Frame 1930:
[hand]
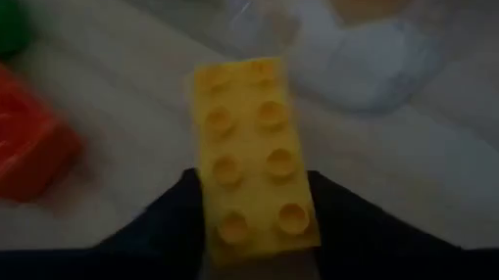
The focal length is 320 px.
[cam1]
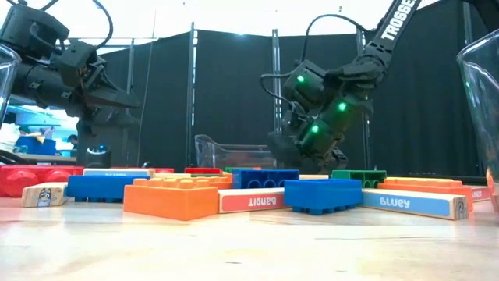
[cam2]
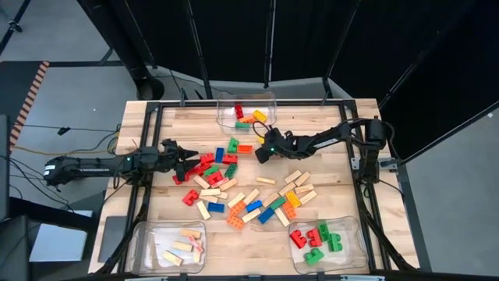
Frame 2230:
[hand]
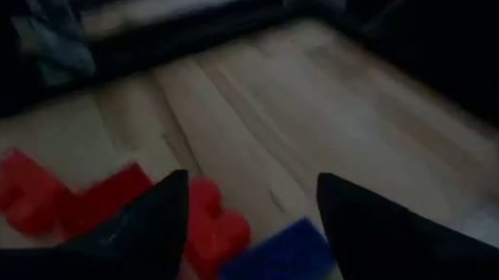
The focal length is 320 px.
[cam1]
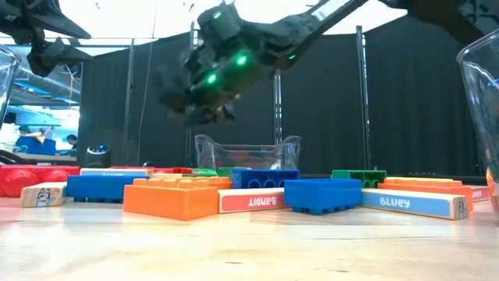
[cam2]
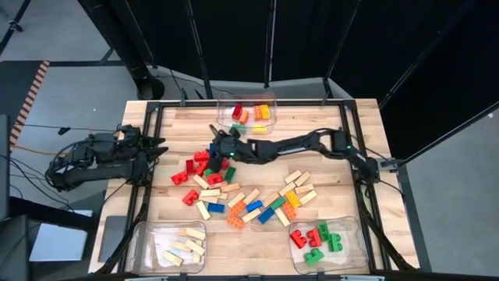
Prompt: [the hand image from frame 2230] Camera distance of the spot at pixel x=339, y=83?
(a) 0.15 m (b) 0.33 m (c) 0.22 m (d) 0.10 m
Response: b

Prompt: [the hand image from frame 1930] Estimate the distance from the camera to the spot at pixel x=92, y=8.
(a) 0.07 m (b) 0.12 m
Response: b

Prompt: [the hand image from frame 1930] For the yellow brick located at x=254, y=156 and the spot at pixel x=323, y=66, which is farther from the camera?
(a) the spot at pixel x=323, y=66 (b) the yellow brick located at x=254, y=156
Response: a

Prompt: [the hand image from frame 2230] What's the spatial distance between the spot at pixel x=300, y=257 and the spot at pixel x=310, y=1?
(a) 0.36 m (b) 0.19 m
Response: a

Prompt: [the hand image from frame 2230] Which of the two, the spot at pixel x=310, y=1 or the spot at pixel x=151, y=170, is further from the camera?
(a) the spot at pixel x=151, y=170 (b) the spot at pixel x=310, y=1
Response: b

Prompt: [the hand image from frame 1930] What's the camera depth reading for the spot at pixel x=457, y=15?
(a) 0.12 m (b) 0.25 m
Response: a

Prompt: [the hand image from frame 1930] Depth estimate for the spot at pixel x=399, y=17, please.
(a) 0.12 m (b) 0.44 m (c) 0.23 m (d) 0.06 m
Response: a

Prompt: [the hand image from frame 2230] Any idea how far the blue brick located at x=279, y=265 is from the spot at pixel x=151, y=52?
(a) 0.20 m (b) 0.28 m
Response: b

